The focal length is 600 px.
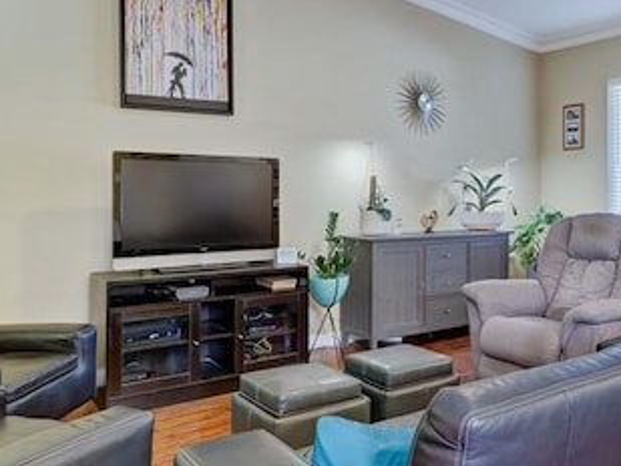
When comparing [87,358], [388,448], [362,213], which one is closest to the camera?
[388,448]

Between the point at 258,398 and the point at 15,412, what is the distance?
996mm

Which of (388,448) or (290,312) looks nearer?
(388,448)

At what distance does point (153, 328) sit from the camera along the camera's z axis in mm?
3634

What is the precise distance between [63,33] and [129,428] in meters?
2.66

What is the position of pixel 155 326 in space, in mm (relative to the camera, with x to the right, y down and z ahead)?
(-842, 523, 3637)

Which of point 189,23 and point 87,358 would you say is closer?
point 87,358

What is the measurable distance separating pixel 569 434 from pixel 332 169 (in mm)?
3711

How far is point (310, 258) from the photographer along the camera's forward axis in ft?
14.9

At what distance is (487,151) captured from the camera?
5527 millimetres

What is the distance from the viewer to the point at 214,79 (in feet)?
13.4

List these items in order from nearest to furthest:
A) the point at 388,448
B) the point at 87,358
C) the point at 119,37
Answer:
the point at 388,448, the point at 87,358, the point at 119,37

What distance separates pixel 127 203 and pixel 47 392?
4.07 ft

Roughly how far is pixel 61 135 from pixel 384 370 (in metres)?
2.35

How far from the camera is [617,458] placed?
111 cm

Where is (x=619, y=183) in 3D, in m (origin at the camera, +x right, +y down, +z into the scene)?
(2.90, -0.46, 5.15)

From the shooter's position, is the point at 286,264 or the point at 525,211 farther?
the point at 525,211

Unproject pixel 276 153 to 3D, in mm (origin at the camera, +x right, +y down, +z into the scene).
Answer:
(-217, -578, 4380)

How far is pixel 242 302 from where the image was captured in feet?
12.4

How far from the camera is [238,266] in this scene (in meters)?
3.93

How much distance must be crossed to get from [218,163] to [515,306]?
6.80ft

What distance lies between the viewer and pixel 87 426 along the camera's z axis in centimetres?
184

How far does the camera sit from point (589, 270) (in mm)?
3405
